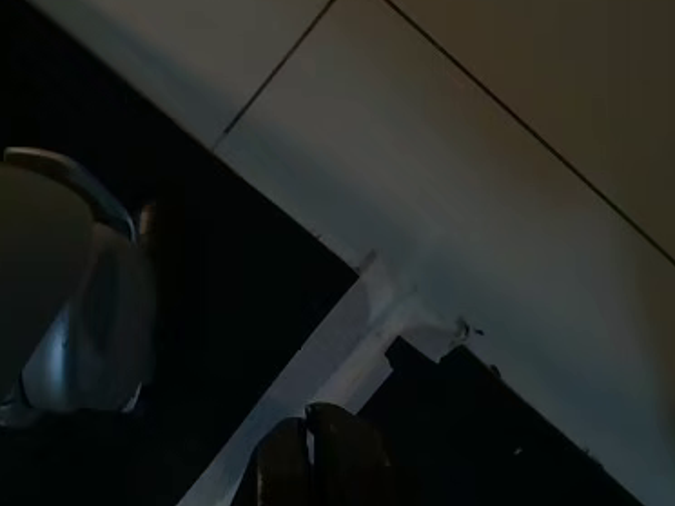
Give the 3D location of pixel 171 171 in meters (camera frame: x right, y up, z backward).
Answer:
(-0.141, 0.069, -0.610)

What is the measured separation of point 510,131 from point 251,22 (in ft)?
0.781

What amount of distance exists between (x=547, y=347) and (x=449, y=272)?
0.357 ft

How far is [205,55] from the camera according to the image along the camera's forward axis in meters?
0.616

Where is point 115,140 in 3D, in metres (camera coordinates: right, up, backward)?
(-0.187, 0.095, -0.602)

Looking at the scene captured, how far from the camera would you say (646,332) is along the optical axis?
26.50 inches

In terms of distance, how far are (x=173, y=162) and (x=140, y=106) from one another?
5.4cm

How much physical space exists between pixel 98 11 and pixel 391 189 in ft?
0.935

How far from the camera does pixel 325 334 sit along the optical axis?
0.624 meters

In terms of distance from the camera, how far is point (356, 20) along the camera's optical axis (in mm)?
636

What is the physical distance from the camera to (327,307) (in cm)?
62.6

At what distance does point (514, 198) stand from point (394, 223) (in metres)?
0.105

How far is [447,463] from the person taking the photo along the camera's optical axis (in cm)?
64.0

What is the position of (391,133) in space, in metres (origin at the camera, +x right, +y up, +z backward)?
(0.043, 0.100, -0.638)

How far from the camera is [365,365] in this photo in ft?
2.065

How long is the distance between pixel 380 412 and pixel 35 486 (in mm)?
305

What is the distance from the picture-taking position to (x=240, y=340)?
2.015 feet

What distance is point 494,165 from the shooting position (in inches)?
25.59
